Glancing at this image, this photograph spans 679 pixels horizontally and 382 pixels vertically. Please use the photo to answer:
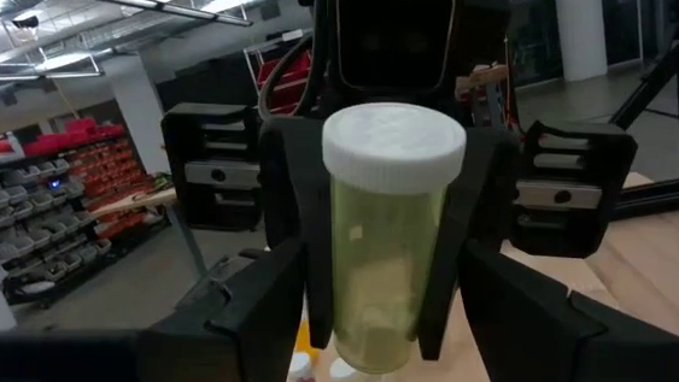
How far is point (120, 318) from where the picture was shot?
9.153 ft

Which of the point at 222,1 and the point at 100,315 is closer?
the point at 100,315

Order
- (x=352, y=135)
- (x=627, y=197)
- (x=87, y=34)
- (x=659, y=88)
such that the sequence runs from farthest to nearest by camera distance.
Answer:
(x=87, y=34) → (x=627, y=197) → (x=659, y=88) → (x=352, y=135)

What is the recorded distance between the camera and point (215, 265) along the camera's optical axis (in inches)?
123.62

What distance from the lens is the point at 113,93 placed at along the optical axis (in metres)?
4.990

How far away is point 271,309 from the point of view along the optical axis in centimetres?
7.5

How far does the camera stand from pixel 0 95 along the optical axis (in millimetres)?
4640

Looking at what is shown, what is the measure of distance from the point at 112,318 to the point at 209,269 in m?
0.722

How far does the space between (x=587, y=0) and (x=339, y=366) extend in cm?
560.4

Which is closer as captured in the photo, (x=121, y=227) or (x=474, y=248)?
(x=474, y=248)

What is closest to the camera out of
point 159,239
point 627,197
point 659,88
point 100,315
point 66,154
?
point 659,88

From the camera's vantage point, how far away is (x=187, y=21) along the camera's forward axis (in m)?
5.006

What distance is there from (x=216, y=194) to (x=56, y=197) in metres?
4.385

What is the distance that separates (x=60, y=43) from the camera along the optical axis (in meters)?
4.842

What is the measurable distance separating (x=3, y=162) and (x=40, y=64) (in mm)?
2020

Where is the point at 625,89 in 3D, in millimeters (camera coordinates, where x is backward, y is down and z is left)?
(-4020, -1080, -3049)

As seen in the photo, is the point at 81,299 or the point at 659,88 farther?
the point at 81,299

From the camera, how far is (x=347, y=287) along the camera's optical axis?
84 mm

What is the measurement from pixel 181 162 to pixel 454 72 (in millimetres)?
116

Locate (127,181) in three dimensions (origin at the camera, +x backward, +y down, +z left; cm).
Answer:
(-437.4, -10.5, 233.6)

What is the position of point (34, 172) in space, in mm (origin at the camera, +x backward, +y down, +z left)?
(-3575, -162, 2735)

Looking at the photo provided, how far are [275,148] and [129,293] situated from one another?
3559 mm

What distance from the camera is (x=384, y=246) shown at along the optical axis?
2.93 inches
